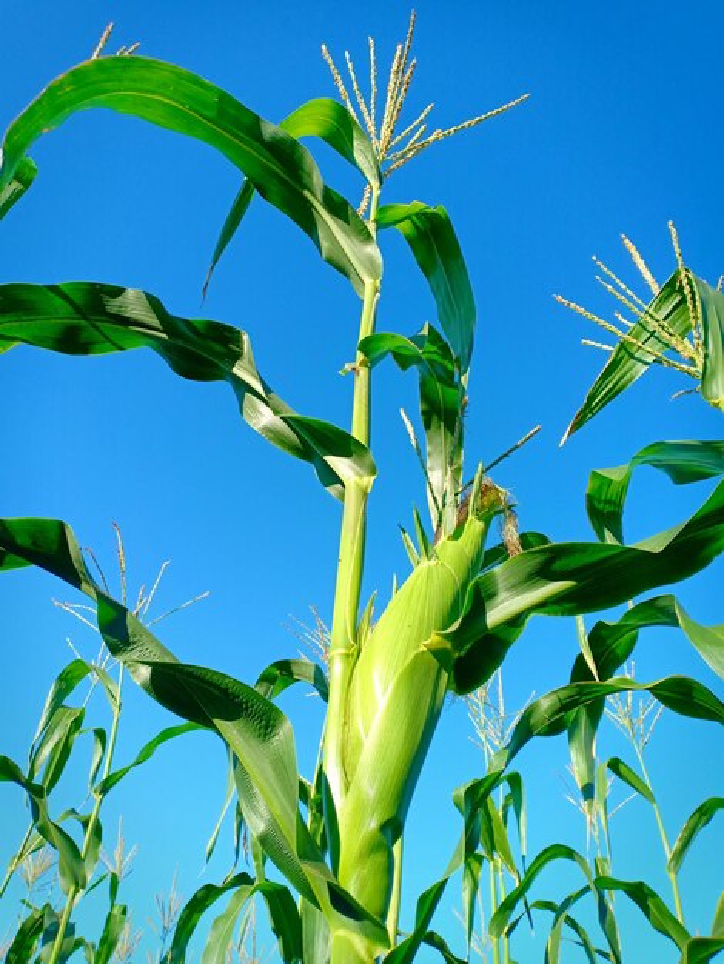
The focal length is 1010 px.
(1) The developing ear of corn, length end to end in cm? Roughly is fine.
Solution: approx. 30 centimetres
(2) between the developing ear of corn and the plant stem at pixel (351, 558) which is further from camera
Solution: the plant stem
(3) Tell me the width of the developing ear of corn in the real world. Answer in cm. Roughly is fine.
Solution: approx. 6 centimetres
